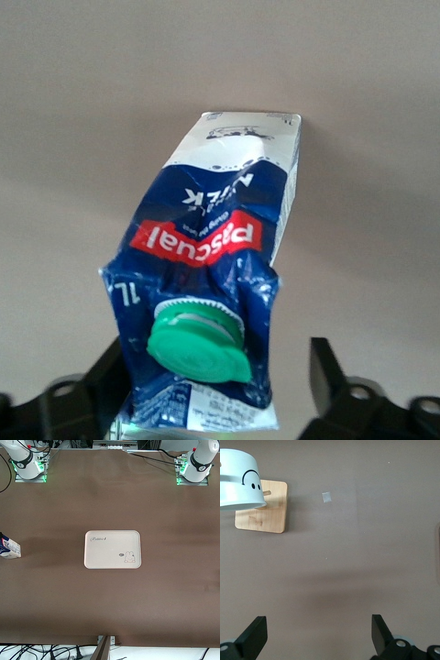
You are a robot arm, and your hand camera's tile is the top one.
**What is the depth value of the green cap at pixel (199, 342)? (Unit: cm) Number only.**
10.7

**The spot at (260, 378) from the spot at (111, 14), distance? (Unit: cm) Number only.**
24.7

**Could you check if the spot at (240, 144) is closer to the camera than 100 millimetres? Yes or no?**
No.

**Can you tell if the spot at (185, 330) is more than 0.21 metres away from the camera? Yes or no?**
No.

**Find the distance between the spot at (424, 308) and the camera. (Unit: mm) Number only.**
326

